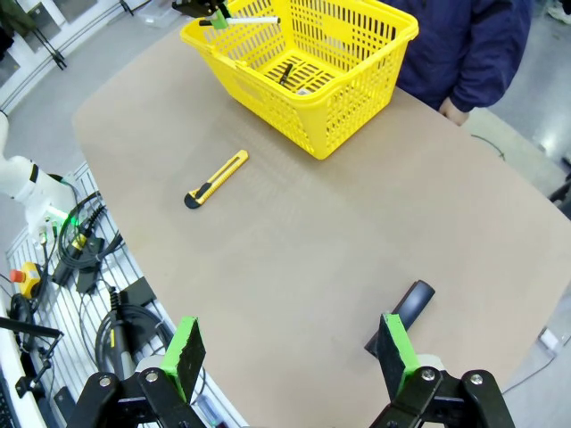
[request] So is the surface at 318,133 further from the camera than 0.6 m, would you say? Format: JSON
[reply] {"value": false}
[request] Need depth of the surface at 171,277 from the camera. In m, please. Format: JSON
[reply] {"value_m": 0.519}
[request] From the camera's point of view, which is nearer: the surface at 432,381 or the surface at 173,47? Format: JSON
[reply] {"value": "surface at 432,381"}
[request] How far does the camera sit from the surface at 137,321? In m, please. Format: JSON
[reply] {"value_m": 0.638}
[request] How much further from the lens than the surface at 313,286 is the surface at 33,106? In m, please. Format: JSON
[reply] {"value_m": 2.191}
